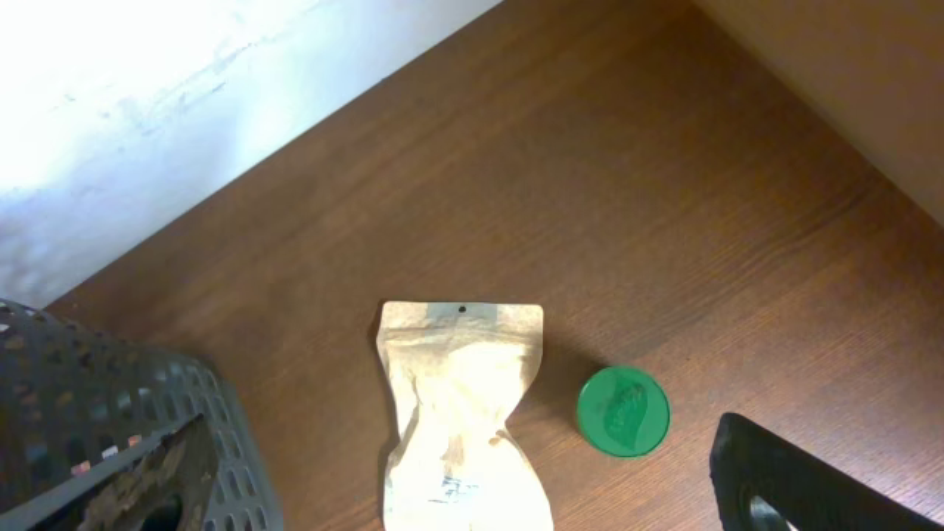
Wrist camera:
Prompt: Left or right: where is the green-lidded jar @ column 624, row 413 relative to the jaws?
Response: Confirmed: right.

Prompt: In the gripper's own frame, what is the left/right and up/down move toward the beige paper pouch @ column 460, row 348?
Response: To center the beige paper pouch @ column 460, row 348 on the tool axis, the gripper moves 0.8 cm to the left and 17.6 cm down.

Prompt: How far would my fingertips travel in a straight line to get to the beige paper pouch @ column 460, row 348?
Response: The fingertips are 33.8 cm from the beige paper pouch @ column 460, row 348.

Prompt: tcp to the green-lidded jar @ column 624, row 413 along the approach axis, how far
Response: Close to 20.0 cm.

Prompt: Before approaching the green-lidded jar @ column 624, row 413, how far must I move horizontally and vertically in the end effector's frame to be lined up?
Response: To center the green-lidded jar @ column 624, row 413 on the tool axis, the gripper moves 11.3 cm to the right and 17.2 cm down.

